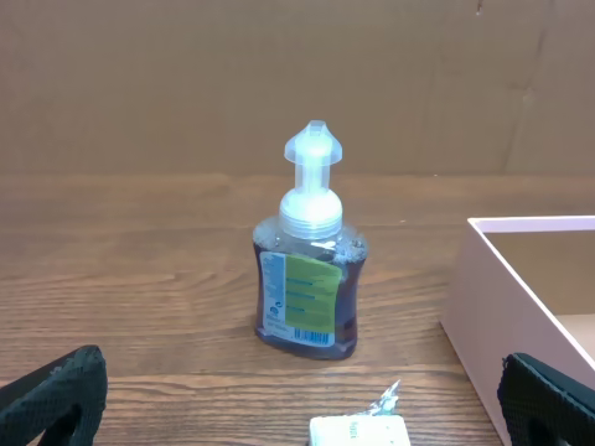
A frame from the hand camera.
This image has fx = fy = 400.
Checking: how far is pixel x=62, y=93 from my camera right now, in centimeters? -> about 54.2 centimetres
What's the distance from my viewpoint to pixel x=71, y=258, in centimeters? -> about 42.0 centimetres
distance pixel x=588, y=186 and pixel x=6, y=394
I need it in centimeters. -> about 73.1 centimetres
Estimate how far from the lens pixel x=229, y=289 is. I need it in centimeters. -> about 38.2 centimetres
